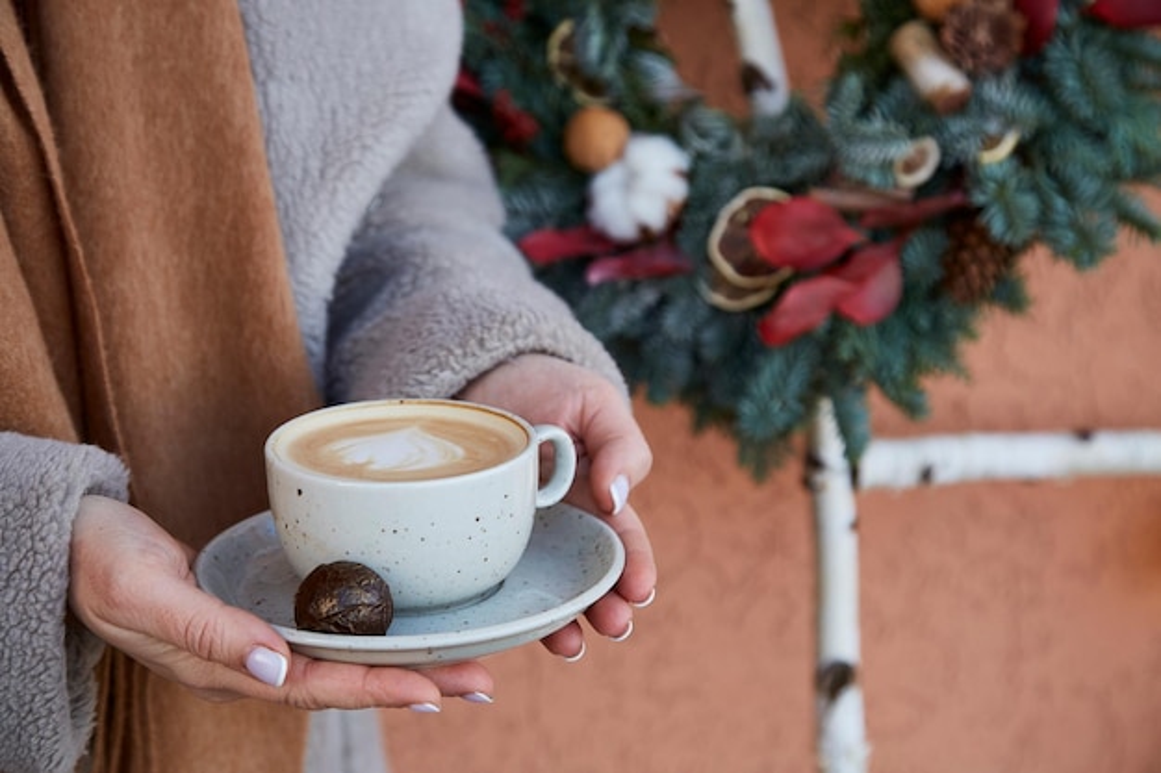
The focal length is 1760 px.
- Which of pixel (x=102, y=410) and the pine cone at pixel (x=974, y=260) is at the greater distance from the camera? Reply in plain English.
- I think the pine cone at pixel (x=974, y=260).
- How far off is the white ceramic cup from whoever took this picture? Measure in metres. Reply in plain English.
- Roughly 0.636 m from the viewpoint.
- is pixel (x=481, y=527) further away than 0.5 m from cam
Answer yes or no.
- yes
- what is distance of the chocolate truffle to the camera
Measure in metres. Reply in plain English.
- It's roughly 0.621 m from the lens.
- what is distance between the white ceramic cup at pixel (x=414, y=492) and pixel (x=481, y=527)
Measure in metres. Reply in plain English.
- Somewhere around 0.030 m.
- From the camera, how far is pixel (x=299, y=160)? Measure in metres. Reply in plain English.
- Looks like 0.789 m.
- If you stretched a string from the pine cone at pixel (x=974, y=260) straight to the chocolate truffle at pixel (x=344, y=601), how long would it be? Measure in metres. Reply in plain English.
- 0.453 m
- From the camera, how far is pixel (x=1002, y=260)? Measure in metres. Reply in plain English.
- About 0.938 m.
